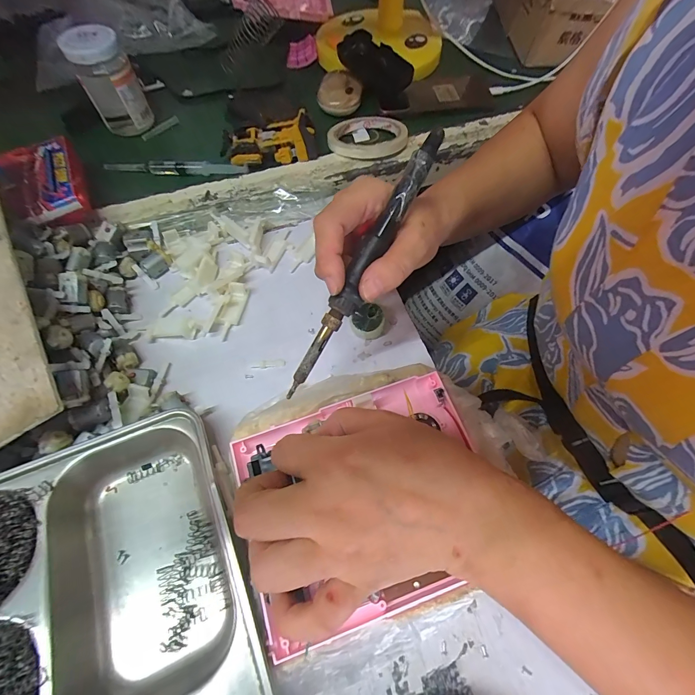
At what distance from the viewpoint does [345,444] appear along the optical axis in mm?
180

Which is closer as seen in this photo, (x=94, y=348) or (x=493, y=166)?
(x=94, y=348)

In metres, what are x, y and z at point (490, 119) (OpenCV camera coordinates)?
(0.187, -0.299, 0.454)

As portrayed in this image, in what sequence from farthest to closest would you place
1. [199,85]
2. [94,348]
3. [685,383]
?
[199,85], [94,348], [685,383]

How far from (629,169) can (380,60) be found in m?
0.438

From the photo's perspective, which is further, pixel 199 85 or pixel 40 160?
pixel 199 85

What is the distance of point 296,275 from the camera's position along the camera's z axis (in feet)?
1.187

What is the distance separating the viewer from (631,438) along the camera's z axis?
0.240 metres

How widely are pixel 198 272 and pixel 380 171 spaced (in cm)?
24.8

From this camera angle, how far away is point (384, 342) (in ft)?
1.072

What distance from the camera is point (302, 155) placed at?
0.416m

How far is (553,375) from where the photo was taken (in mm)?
305

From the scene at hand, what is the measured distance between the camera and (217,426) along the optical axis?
0.966 feet

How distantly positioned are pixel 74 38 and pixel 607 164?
21.39 inches

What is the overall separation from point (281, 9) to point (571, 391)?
713 mm

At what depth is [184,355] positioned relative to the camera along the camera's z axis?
0.322m

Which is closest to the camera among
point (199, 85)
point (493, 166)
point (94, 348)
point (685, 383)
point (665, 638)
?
point (665, 638)

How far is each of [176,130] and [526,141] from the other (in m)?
0.440

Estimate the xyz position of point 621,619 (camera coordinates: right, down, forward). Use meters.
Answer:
(0.119, 0.118, 0.150)

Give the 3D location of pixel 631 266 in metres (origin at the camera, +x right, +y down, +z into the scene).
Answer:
(0.151, -0.043, 0.183)

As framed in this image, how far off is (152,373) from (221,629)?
20.1 centimetres

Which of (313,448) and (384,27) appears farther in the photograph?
(384,27)

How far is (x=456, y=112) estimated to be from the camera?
0.494 m
